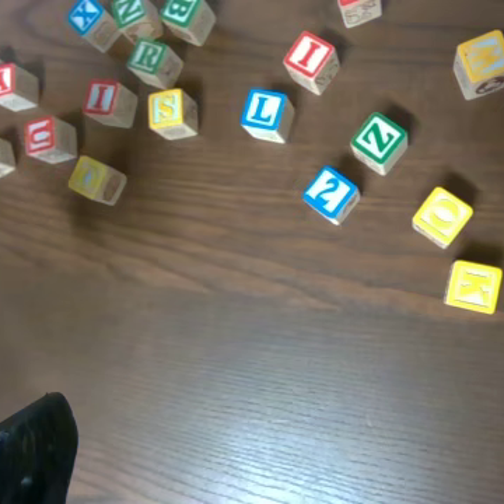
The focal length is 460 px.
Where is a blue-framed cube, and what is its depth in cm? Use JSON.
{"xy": [331, 196], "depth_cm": 32.5}
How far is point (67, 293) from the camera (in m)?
0.410
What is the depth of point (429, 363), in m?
0.327
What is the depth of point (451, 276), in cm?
30.3
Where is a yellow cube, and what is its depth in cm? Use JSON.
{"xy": [475, 282], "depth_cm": 29.7}
